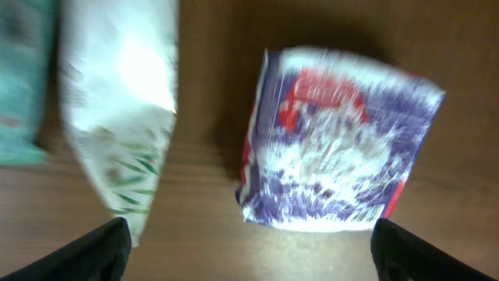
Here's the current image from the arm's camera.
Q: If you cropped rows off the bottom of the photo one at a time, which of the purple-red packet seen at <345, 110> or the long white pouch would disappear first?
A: the purple-red packet
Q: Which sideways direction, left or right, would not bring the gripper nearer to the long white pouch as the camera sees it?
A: right
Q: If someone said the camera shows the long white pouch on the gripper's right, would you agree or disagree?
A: disagree
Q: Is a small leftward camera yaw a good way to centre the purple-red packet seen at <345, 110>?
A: no
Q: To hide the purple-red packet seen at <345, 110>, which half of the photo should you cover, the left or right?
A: right
